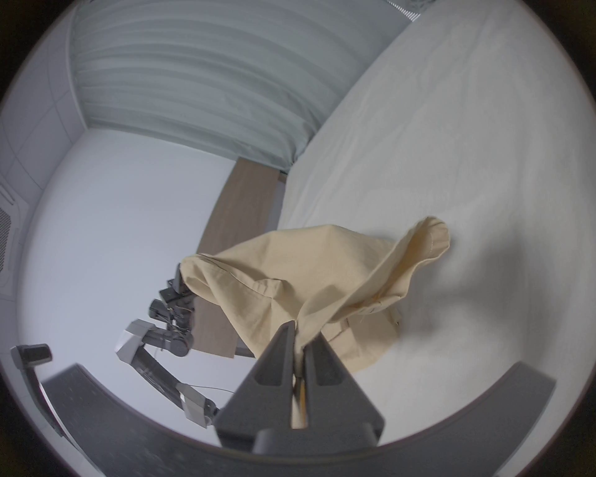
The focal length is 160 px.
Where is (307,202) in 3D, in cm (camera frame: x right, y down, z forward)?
(4.5, -17.3, 74.1)

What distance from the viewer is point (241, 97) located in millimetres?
829

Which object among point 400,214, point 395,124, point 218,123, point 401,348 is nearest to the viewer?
point 401,348

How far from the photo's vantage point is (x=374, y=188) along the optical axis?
1.163 ft

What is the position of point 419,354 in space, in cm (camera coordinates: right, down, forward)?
(17.3, 16.3, 16.2)

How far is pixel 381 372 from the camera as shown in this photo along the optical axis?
20.0cm

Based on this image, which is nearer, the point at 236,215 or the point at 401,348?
the point at 401,348

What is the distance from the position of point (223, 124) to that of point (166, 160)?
0.60 meters

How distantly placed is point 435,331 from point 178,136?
5.901 feet

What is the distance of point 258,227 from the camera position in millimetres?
1158

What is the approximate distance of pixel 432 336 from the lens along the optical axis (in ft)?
0.52

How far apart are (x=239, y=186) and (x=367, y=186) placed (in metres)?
1.08

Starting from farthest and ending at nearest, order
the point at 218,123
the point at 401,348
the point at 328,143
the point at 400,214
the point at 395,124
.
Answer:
the point at 218,123 > the point at 328,143 > the point at 395,124 > the point at 400,214 > the point at 401,348

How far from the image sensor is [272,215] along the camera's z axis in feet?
4.12

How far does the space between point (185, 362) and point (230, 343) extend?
1.130ft

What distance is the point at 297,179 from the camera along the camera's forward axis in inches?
41.45

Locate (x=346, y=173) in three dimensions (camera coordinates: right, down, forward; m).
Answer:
(0.161, -0.213, 0.492)

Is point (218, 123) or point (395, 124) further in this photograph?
point (218, 123)

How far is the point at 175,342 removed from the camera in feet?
1.07

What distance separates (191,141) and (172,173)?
0.32 metres

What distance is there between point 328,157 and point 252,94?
0.72 meters

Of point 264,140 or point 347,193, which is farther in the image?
point 264,140

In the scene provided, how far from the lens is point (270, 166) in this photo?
1368 millimetres
